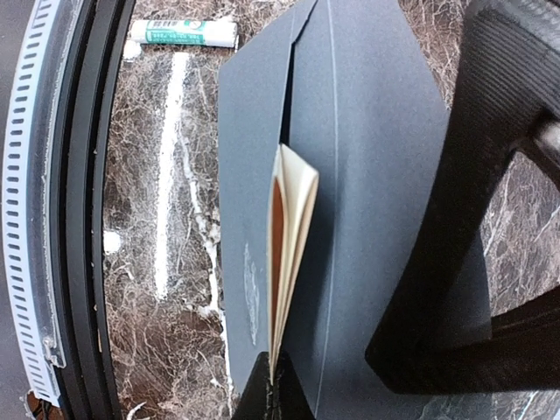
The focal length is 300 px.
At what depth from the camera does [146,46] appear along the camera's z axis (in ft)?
0.673

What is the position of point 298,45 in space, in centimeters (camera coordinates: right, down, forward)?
(0.8, -5.1, 8.3)

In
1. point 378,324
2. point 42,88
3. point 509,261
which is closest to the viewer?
point 378,324

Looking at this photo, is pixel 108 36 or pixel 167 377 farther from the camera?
pixel 167 377

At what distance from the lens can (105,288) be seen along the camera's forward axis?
22.6cm

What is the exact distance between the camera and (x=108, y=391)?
23.9 cm

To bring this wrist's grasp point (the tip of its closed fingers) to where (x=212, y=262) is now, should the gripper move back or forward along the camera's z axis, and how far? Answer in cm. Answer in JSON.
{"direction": "forward", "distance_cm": 13.3}

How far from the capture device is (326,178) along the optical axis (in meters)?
0.079

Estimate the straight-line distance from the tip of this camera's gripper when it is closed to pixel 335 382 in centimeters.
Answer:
2.3

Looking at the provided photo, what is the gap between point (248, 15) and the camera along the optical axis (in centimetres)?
20.5

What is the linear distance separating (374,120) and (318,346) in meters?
0.068

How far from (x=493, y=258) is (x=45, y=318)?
1.455 feet

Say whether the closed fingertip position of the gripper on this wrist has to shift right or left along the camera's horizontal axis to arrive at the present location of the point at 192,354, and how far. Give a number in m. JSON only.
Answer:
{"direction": "left", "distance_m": 0.069}

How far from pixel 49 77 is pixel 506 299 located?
0.500 m

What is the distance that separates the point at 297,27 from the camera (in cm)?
8.3

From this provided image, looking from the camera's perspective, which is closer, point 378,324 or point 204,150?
point 378,324

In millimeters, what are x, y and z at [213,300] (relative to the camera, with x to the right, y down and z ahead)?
(-47, 72, 230)

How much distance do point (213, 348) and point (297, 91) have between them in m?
0.221

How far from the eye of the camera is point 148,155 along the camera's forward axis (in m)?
0.215

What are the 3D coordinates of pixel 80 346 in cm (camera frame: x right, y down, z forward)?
(-18.8, 13.3, 23.2)

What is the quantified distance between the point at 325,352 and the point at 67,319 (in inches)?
10.38

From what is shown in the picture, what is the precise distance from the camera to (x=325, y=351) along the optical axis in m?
0.085

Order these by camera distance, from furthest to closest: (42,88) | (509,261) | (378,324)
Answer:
1. (509,261)
2. (42,88)
3. (378,324)

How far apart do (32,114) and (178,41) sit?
153mm

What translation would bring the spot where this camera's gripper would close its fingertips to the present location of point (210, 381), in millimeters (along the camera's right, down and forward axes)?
(-56, 104, 146)

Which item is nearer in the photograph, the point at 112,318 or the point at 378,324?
the point at 378,324

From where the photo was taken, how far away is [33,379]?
233mm
